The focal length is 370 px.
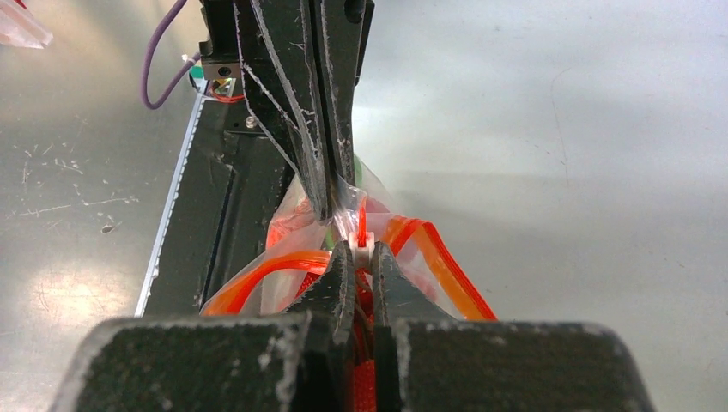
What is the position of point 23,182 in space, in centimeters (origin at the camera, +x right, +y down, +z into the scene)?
(-40.6, -3.0, 43.2)

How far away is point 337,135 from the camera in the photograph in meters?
0.144

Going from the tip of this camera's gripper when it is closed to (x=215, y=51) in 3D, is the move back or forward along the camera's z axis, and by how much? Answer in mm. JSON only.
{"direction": "forward", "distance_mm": 25}

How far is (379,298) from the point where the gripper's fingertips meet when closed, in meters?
0.060

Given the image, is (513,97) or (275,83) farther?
(513,97)

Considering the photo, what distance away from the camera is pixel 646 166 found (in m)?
0.418

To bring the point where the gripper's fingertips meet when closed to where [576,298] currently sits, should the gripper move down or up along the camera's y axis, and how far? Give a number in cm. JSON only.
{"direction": "down", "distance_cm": 7.5}

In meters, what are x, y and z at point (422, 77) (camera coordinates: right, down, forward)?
(0.071, -0.165, 0.469)

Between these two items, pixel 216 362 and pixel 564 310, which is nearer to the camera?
pixel 216 362

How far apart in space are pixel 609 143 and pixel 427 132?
0.212 m

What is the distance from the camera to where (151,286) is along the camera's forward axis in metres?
0.386

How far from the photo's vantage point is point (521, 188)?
0.414 m

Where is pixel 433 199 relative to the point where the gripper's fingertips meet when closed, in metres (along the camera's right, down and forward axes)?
(0.075, -0.026, 0.264)

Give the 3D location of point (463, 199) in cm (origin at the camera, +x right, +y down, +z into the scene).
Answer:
(10.7, -0.9, 41.2)

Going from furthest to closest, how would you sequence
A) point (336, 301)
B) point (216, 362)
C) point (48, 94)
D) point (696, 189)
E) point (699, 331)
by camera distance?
point (48, 94)
point (696, 189)
point (699, 331)
point (336, 301)
point (216, 362)

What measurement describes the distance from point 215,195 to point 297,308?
0.373 meters

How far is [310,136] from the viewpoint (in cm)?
14.1

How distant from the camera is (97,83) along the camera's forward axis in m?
0.478

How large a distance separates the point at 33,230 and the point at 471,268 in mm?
488

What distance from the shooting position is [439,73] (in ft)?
1.543

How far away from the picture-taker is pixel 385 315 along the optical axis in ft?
0.251

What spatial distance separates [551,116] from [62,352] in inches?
23.36

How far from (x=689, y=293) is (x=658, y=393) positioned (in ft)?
0.347

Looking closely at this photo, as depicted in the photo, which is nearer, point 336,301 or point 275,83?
point 336,301

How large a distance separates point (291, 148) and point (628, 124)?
0.444 metres

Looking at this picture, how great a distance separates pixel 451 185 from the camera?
1.371 feet

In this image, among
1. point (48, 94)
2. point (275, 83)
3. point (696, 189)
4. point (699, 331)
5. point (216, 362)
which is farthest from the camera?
point (48, 94)
